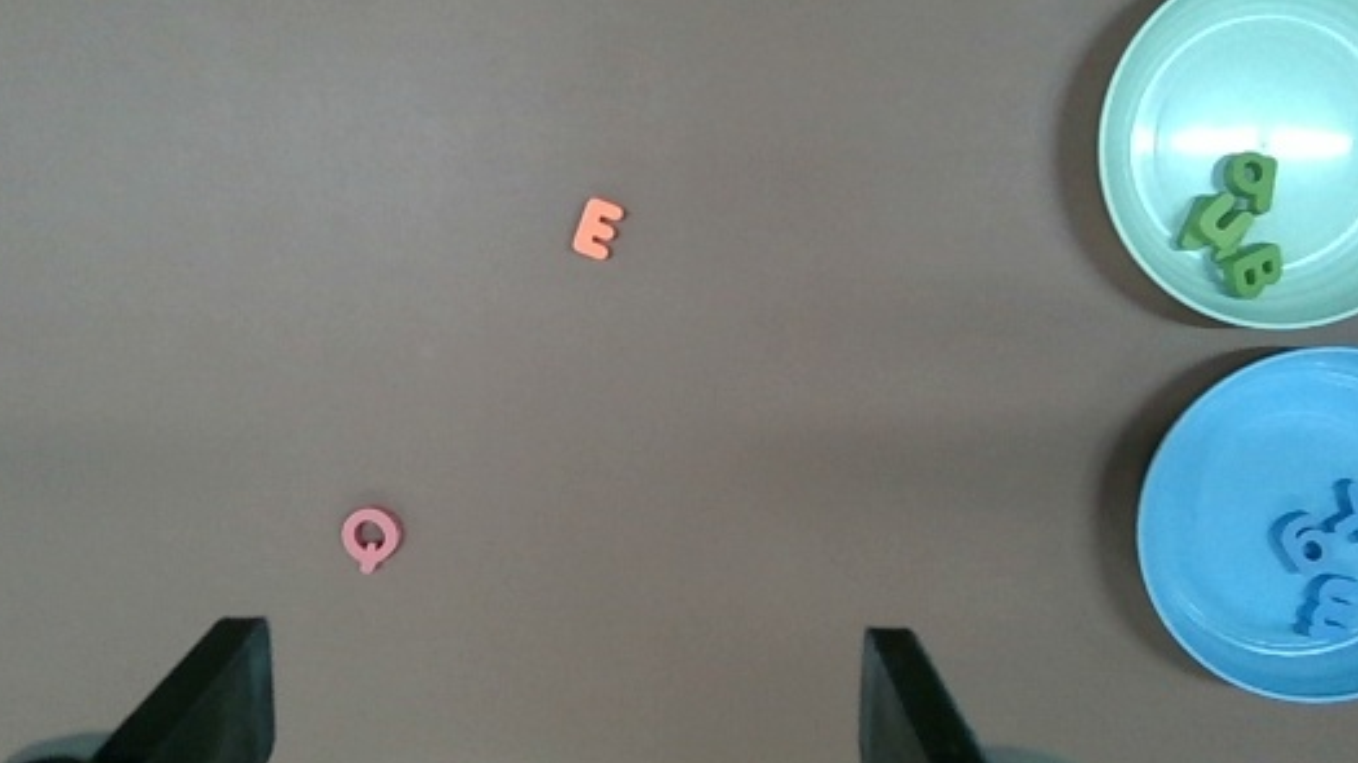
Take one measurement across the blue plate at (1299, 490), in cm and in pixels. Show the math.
Real span ≈ 19.4 cm
Edges: (1294, 353), (1294, 699)
Span in pixels = 699 − 353 = 346 px
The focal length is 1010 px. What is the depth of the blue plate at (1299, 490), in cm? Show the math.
Depth = focal length × real span / span in pixels = 1010 × 19.4 / 346 = 56.6 cm
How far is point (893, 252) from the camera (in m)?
0.560
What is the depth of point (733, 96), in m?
0.556
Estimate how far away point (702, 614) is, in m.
0.581
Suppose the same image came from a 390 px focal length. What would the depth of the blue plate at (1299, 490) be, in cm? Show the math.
Depth = focal length × real span / span in pixels = 390 × 19.4 / 346 = 21.9 cm
